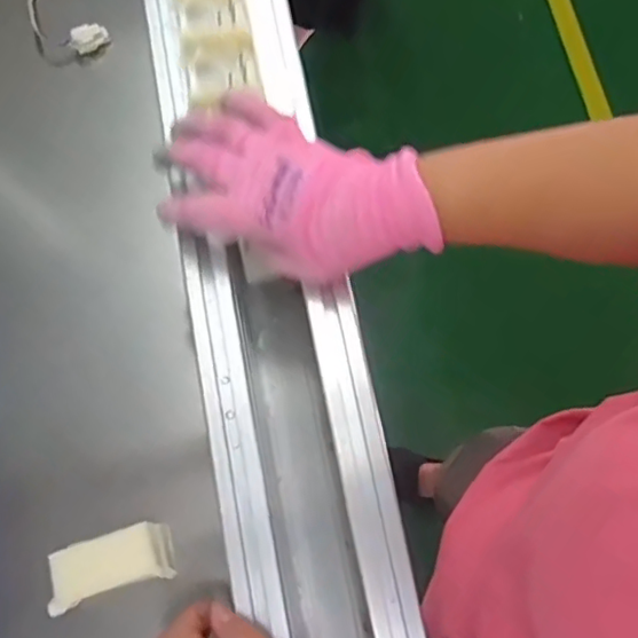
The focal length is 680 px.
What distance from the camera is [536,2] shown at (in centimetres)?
164.7

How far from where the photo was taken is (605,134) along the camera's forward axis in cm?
38.4

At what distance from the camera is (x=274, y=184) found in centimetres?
38.9

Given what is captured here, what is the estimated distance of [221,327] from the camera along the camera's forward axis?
43.4 cm

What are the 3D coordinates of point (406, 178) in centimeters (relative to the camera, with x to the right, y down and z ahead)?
(4.9, -7.9, 37.9)

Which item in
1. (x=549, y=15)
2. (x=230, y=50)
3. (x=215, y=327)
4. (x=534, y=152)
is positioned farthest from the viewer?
(x=549, y=15)

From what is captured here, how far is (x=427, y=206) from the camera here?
0.375 meters

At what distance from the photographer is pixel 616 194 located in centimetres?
38.5

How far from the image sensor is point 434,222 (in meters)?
0.377

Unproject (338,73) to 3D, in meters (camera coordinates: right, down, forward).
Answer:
(0.047, -0.589, 1.637)

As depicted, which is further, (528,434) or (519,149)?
(528,434)

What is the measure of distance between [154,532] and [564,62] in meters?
1.594

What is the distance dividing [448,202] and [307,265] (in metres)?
0.090

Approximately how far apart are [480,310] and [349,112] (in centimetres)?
75.5

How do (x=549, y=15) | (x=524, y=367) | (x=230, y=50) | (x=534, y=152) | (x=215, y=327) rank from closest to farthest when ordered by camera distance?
(x=534, y=152)
(x=215, y=327)
(x=230, y=50)
(x=524, y=367)
(x=549, y=15)

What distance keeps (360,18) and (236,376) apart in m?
1.404

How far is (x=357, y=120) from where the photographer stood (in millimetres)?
1668

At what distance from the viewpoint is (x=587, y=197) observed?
38.8 cm

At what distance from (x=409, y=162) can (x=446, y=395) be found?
830 mm

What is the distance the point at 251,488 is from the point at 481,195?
0.221m

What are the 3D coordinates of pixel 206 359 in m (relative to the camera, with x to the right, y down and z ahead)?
(-0.070, 0.025, 0.424)

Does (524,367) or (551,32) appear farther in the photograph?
(551,32)

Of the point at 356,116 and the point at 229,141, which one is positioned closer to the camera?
the point at 229,141
